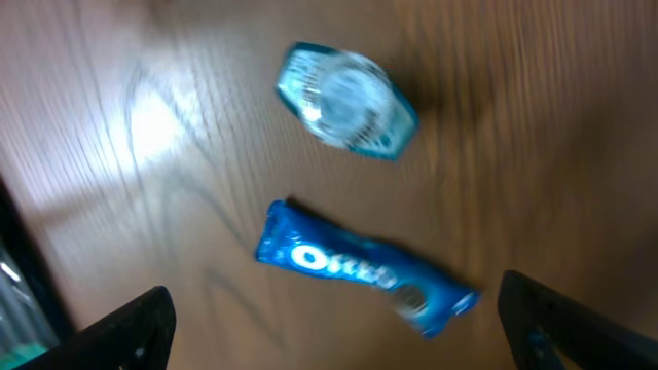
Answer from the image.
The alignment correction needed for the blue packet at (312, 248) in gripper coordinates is 0.012 m to the left and 0.090 m down.
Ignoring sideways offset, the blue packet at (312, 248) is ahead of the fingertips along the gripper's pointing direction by 0.155 m.
